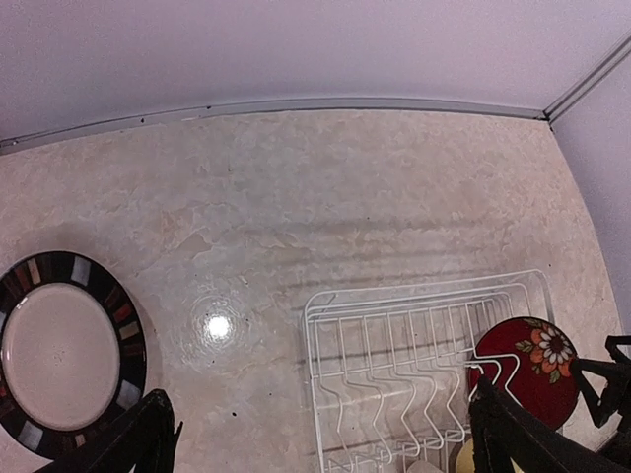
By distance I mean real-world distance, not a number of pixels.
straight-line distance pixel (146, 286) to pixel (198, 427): 173 mm
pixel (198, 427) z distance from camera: 333 mm
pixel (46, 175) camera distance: 383 mm
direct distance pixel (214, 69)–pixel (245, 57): 46 mm
